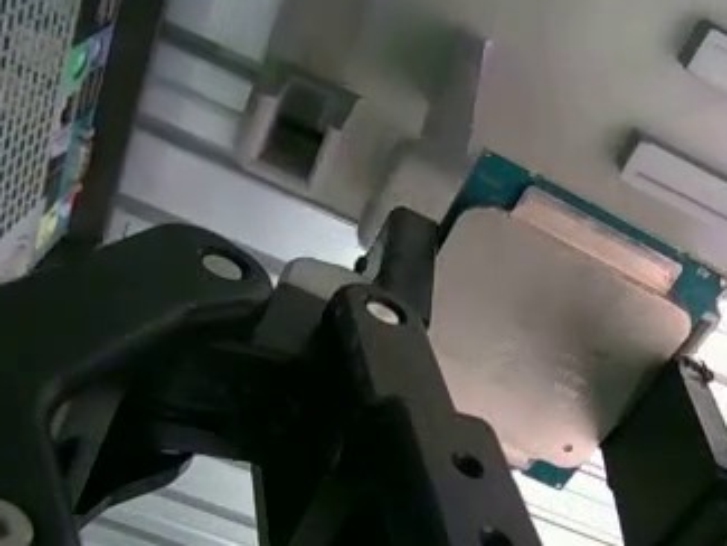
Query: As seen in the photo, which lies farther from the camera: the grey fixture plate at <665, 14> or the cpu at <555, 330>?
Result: grey fixture plate
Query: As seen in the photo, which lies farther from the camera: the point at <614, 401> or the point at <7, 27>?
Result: point at <7, 27>
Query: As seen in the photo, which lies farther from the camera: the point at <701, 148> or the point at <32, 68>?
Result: point at <701, 148>
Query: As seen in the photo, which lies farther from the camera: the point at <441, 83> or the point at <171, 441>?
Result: point at <441, 83>
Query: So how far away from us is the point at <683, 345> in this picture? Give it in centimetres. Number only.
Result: 13.9
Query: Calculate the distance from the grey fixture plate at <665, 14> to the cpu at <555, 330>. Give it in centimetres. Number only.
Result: 22.9
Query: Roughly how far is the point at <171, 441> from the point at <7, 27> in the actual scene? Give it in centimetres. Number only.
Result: 19.6
